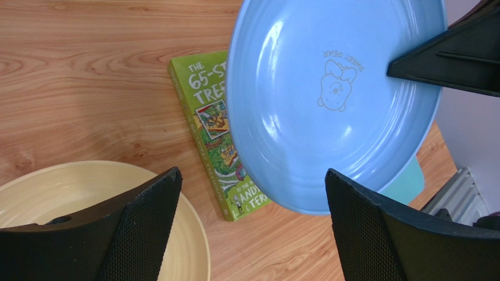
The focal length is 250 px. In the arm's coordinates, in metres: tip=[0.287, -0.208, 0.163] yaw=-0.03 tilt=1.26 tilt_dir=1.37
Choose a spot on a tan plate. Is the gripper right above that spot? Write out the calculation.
Tan plate: pixel (68, 186)
Spot straight below the gripper: (249, 176)
Gap right in the picture ≈ -0.103 m
Gap up in the picture ≈ 0.002 m
Picture right, in the arm's axes = (cos(yaw), sin(yaw)) = (cos(-0.03), sin(-0.03)) = (1.000, -0.030)
Picture up, in the arm's axes = (-sin(yaw), cos(yaw)) = (0.030, 1.000)
Move = gap right × picture right + gap up × picture up = -0.103 × (1.000, -0.030) + 0.002 × (0.030, 1.000) = (-0.103, 0.005) m
Goal = tip + move = (0.287, -0.208) + (-0.103, 0.005) = (0.184, -0.203) m
Length of the move = √((-0.103)² + 0.005²) = 0.103 m
Lined up (within 0.02 m)? 0.103 ≥ 0.02, so no
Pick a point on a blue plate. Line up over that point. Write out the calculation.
Blue plate: pixel (323, 115)
Spot straight below the gripper: (249, 176)
Gap right in the picture ≈ 0.058 m
Gap up in the picture ≈ 0.052 m
Picture right, in the arm's axes = (cos(yaw), sin(yaw)) = (cos(-0.03), sin(-0.03)) = (1.000, -0.030)
Picture up, in the arm's axes = (-sin(yaw), cos(yaw)) = (0.030, 1.000)
Move = gap right × picture right + gap up × picture up = 0.058 × (1.000, -0.030) + 0.052 × (0.030, 1.000) = (0.060, 0.050) m
Goal = tip + move = (0.287, -0.208) + (0.060, 0.050) = (0.347, -0.158) m
Length of the move = √(0.060² + 0.050²) = 0.078 m
Lined up already (within 0.02 m)? 0.078 ≥ 0.02, so no
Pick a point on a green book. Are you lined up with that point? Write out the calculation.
Green book: pixel (197, 70)
Spot straight below the gripper: (249, 176)
Gap right in the picture ≈ -0.007 m
Gap up in the picture ≈ 0.147 m
Picture right, in the arm's axes = (cos(yaw), sin(yaw)) = (cos(-0.03), sin(-0.03)) = (1.000, -0.030)
Picture up, in the arm's axes = (-sin(yaw), cos(yaw)) = (0.030, 1.000)
Move = gap right × picture right + gap up × picture up = -0.007 × (1.000, -0.030) + 0.147 × (0.030, 1.000) = (-0.003, 0.147) m
Goal = tip + move = (0.287, -0.208) + (-0.003, 0.147) = (0.284, -0.061) m
Length of the move = √((-0.003)² + 0.147²) = 0.147 m
Lined up (within 0.02 m)? 0.147 ≥ 0.02, so no
